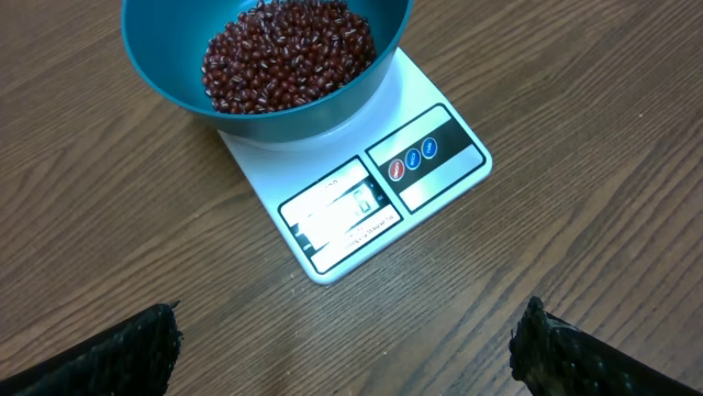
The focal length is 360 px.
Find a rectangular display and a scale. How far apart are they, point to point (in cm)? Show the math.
Rectangular display: at (341, 212), depth: about 24.4 cm
Scale: at (353, 183), depth: about 24.9 cm
Offset across the image: about 2.2 cm
Depth offset = 24.9 - 24.4 = 0.5 cm
Distance = sqrt(offset across the image^2 + depth offset^2) = sqrt(2.2^2 + 0.5^2) = 2.3 cm
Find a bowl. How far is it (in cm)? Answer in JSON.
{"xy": [169, 28], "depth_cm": 23.4}
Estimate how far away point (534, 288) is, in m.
0.24
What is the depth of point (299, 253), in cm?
23.8
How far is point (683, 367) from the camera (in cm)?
21.5
